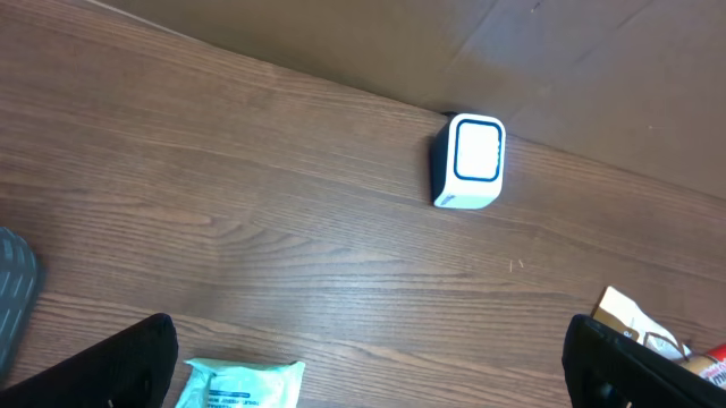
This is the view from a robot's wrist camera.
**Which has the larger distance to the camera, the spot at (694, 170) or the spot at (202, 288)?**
spot at (694, 170)

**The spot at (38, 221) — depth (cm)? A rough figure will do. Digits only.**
42

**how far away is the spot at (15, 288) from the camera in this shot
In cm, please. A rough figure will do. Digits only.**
35

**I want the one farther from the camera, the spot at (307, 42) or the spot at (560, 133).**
spot at (560, 133)

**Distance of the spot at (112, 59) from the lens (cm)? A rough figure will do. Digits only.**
50

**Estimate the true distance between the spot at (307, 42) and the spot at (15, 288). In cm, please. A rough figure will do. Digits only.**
44

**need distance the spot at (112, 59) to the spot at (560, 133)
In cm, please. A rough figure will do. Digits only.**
70

